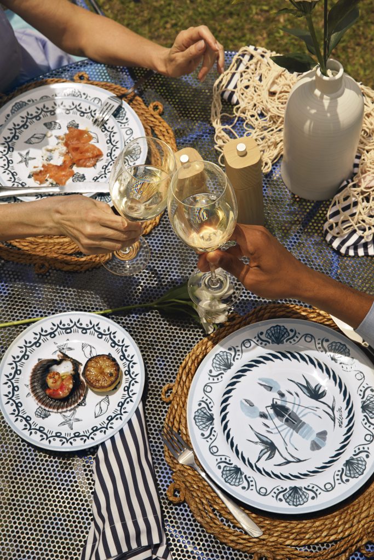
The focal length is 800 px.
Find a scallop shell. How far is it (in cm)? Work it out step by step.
Position in the image: (42, 386)
Endpoints: (32, 369), (81, 400)
Apparent size = sqrt((81 - 32)^2 + (400 - 369)^2) = 58 px
Actual size ≈ 8.2 cm
Distance from the camera = focal length * actual size / apparent size = 800 * 8.2 / 58 = 113.1 cm
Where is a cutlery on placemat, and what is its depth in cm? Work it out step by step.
Position in the image: (190, 461)
Endpoints: (165, 430), (258, 536)
Apparent size = sqrt((258 - 165)^2 + (536 - 430)^2) = 141 px
Actual size ≈ 19.0 cm
Distance from the camera = focal length * actual size / apparent size = 800 * 19.0 / 141 = 107.8 cm
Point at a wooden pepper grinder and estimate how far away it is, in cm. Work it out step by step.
Position in the image: (246, 179)
Endpoints: (239, 138), (254, 225)
Apparent size = sqrt((254 - 239)^2 + (225 - 138)^2) = 88 px
Actual size ≈ 12.3 cm
Distance from the camera = focal length * actual size / apparent size = 800 * 12.3 / 88 = 111.8 cm
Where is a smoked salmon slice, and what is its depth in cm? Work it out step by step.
Position in the image: (70, 158)
Endpoints: (40, 184), (92, 138)
Apparent size = sqrt((92 - 40)^2 + (184 - 138)^2) = 69 px
Actual size ≈ 11.3 cm
Distance from the camera = focal length * actual size / apparent size = 800 * 11.3 / 69 = 131.0 cm
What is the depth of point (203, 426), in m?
1.100
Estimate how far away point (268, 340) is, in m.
1.146
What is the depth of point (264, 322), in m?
1.151
